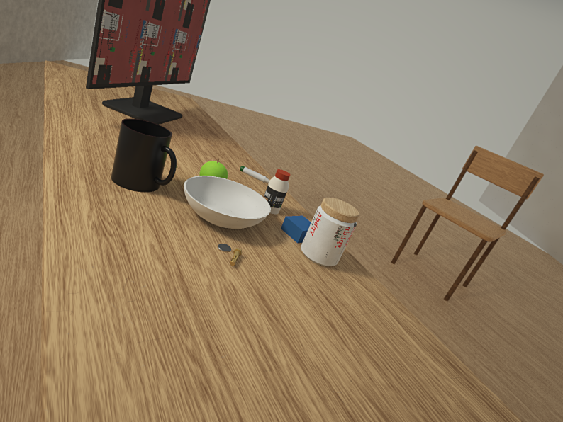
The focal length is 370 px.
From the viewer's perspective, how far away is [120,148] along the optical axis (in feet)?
2.113

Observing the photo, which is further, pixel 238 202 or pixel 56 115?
pixel 56 115

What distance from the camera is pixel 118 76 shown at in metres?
0.934

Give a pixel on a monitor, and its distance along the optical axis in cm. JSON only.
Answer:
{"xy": [145, 50], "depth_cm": 100.5}

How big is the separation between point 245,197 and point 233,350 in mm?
380

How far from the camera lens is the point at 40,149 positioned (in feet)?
6.919

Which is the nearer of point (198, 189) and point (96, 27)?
point (198, 189)

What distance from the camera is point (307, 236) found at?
671 millimetres

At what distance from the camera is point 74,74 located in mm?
1244

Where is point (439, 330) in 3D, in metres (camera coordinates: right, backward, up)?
(0.800, -1.884, -0.606)

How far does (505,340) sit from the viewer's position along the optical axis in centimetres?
203.1

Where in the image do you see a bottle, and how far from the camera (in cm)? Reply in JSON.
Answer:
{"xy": [277, 190], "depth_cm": 77.3}

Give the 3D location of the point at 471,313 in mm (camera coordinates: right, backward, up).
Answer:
(1114, -2180, -602)

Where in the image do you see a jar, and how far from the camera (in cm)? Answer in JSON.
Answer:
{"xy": [330, 231], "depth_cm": 63.5}

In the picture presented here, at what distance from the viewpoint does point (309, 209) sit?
2767mm

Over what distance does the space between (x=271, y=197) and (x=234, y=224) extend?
17.4 centimetres

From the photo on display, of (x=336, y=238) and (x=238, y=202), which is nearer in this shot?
(x=336, y=238)

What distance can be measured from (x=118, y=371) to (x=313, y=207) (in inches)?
98.88

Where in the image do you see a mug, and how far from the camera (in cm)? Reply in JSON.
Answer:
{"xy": [142, 156], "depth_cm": 64.2}

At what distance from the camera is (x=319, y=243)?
647 millimetres

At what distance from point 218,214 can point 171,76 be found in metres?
0.809
